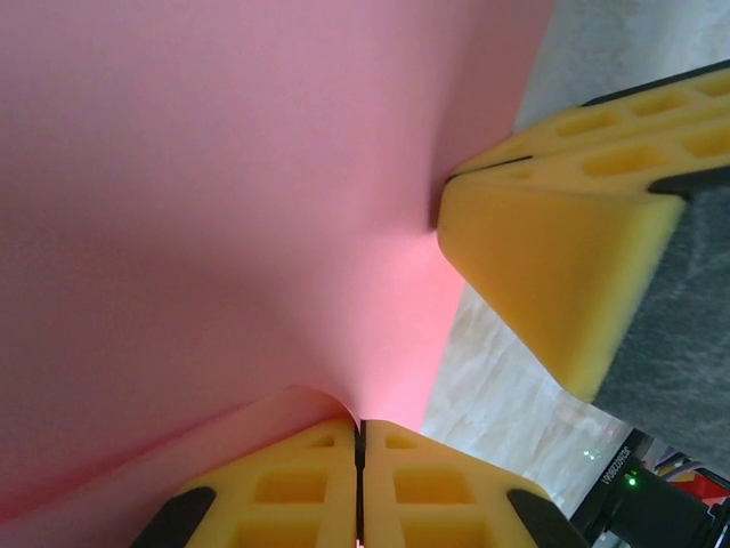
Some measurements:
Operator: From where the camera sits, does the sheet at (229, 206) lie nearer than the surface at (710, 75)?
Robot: yes
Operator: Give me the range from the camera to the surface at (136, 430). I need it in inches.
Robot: 2.5 inches
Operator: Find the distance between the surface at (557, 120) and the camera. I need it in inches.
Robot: 3.8 inches
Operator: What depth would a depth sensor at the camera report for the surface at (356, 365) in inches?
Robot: 3.6 inches
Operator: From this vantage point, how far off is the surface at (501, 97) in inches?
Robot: 3.6 inches
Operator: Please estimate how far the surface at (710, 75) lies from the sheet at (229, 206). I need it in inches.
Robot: 3.7 inches
